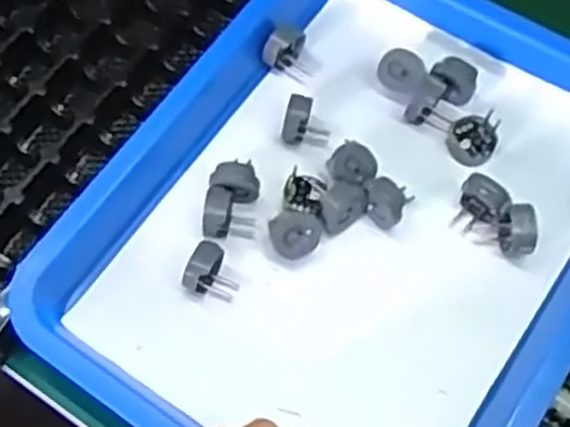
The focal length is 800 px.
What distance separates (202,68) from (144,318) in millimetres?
155

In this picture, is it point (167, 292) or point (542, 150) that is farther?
point (542, 150)

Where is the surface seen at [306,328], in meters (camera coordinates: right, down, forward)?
(0.012, 0.065, 0.450)

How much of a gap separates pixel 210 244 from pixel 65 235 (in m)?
0.080

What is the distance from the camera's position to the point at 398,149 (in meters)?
0.498

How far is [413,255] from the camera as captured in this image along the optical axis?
475mm

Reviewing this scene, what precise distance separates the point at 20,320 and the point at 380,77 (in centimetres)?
26.3

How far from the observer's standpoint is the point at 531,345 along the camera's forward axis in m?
0.437

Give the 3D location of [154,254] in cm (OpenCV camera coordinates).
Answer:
(-7.6, 2.4, 45.7)

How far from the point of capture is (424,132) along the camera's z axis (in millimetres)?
504

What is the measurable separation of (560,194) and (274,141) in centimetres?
17.1

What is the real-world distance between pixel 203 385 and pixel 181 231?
90 millimetres

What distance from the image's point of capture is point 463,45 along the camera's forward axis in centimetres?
52.6

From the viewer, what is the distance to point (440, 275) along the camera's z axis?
0.471 meters

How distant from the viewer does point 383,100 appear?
51.3 cm

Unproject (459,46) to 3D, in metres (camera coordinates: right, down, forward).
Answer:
(0.107, -0.103, 0.525)

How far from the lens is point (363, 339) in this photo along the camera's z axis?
17.80 inches

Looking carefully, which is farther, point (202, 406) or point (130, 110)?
point (130, 110)

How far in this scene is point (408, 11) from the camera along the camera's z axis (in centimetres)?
54.0

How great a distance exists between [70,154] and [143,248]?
0.245ft

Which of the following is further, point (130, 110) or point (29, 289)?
point (130, 110)
